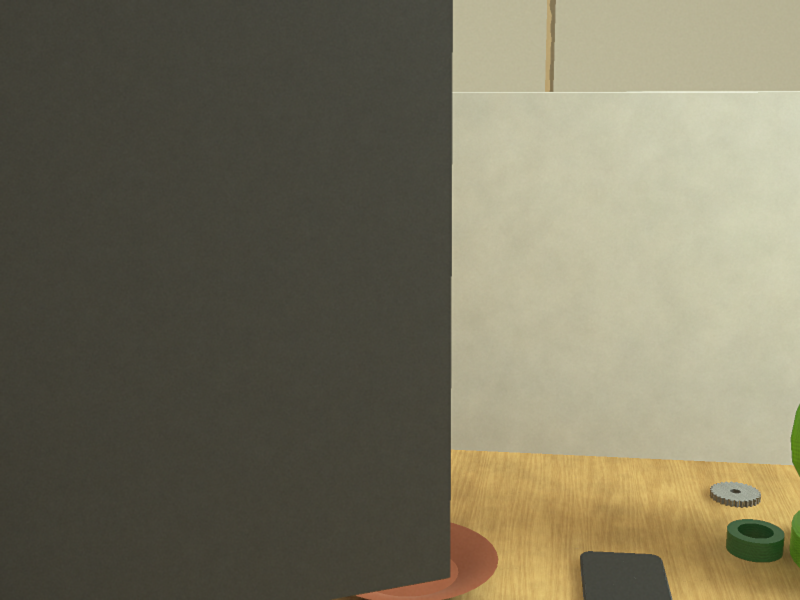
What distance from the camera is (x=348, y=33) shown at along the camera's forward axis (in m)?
0.536

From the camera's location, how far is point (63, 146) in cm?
50.2

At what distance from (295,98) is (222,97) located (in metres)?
0.037

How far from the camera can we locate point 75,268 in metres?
0.516

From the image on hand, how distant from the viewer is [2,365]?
51.5 cm

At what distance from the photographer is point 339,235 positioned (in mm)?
558

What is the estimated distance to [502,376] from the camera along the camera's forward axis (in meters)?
1.497

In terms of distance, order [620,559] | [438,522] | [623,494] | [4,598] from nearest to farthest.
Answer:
[4,598]
[438,522]
[620,559]
[623,494]

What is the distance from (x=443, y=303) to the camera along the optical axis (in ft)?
1.925

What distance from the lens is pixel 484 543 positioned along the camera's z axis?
3.148 ft

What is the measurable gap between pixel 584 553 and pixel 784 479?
0.308m

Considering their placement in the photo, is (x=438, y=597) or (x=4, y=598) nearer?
(x=4, y=598)

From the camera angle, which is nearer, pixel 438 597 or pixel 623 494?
pixel 438 597

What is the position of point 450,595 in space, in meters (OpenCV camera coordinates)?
(0.042, 0.243, 0.868)

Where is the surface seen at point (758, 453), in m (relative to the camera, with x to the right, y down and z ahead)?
(0.499, 0.214, 1.471)

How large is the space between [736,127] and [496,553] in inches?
28.26

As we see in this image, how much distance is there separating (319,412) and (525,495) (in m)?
0.573

